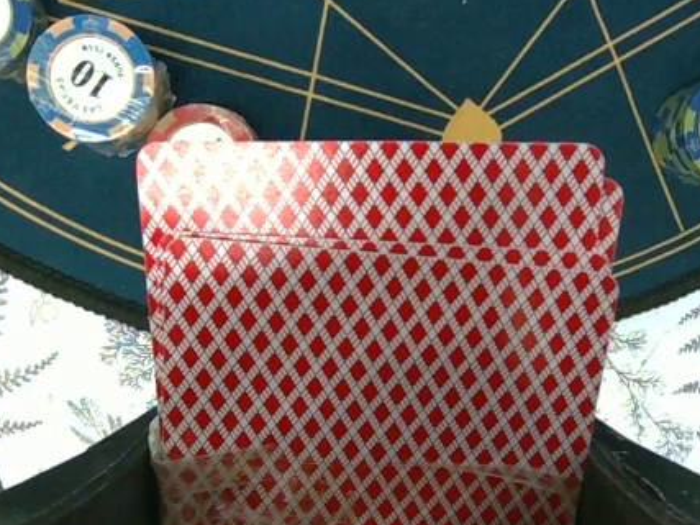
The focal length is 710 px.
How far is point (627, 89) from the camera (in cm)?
28.1
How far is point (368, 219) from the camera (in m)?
0.098
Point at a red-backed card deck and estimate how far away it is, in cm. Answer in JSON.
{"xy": [381, 319], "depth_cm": 9.9}
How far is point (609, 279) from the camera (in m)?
0.099
